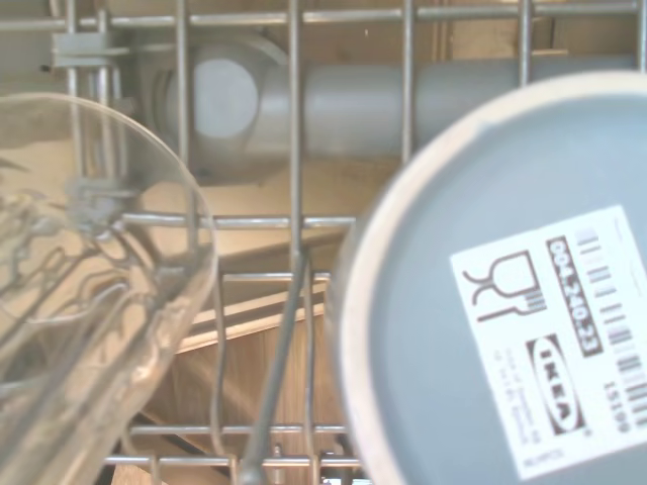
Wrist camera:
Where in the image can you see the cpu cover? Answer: not found
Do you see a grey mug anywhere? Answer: yes
